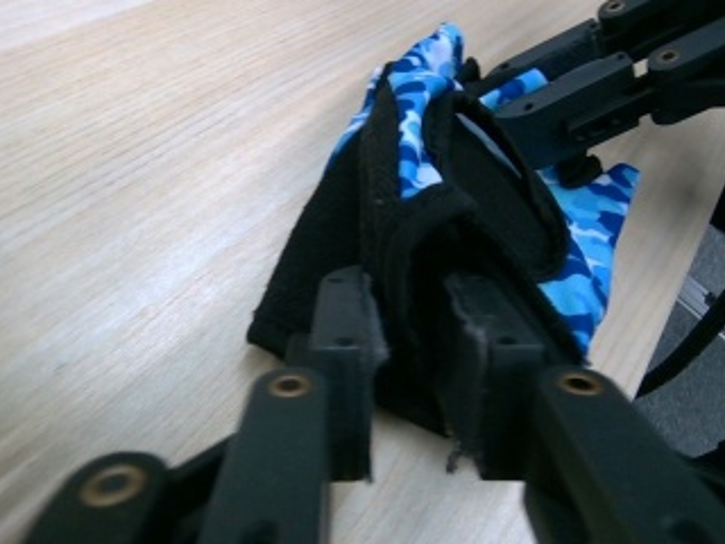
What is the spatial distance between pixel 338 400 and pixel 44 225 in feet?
0.284

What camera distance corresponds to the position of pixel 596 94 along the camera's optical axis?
134mm

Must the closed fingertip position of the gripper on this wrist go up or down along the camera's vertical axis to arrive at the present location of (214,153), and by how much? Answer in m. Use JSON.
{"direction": "up", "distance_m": 0.041}

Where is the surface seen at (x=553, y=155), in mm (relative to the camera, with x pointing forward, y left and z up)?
(145, -57, 35)

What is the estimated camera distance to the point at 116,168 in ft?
0.410

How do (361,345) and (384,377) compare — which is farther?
(384,377)

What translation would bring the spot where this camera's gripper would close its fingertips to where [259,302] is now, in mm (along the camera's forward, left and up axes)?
(5, 35, 0)

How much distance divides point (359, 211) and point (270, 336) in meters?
0.032

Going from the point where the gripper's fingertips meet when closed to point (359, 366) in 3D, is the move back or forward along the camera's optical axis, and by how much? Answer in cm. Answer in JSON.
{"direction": "back", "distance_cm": 4.4}

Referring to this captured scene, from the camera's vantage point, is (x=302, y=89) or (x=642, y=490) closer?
(x=642, y=490)

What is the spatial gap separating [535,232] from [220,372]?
0.264ft

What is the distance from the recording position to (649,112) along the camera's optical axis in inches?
5.36

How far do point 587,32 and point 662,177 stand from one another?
0.283 feet

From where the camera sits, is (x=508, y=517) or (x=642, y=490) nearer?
(x=642, y=490)

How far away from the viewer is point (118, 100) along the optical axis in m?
0.135

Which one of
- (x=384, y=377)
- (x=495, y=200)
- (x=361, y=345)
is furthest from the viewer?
(x=495, y=200)

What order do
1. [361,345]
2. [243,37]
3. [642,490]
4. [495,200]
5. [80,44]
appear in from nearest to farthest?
[642,490]
[361,345]
[495,200]
[80,44]
[243,37]

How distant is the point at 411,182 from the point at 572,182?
89 millimetres

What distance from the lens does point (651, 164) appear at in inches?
8.08

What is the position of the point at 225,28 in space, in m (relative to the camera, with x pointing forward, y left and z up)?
(0.161, 0.045, 0.080)

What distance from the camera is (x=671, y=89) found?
0.428ft

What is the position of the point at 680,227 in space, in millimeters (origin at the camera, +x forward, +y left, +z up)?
(191, -125, 17)

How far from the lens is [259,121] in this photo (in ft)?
0.484

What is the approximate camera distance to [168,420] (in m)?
0.102

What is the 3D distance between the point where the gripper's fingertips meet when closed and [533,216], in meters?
0.039

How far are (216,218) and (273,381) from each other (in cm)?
7.3

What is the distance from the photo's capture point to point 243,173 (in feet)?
0.449
